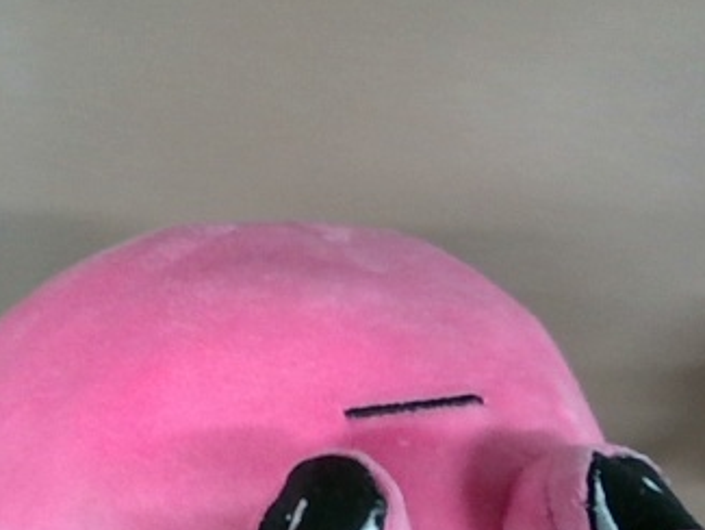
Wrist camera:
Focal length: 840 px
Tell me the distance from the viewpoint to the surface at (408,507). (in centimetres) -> approx. 16.7 centimetres
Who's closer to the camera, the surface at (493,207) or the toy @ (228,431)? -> the toy @ (228,431)
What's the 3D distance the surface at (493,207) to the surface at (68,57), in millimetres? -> approx. 233 millimetres
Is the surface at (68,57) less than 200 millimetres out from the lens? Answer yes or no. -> no
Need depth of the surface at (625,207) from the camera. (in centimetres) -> approx. 48.3 centimetres
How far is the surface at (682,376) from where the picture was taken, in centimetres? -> approx. 50.6 centimetres
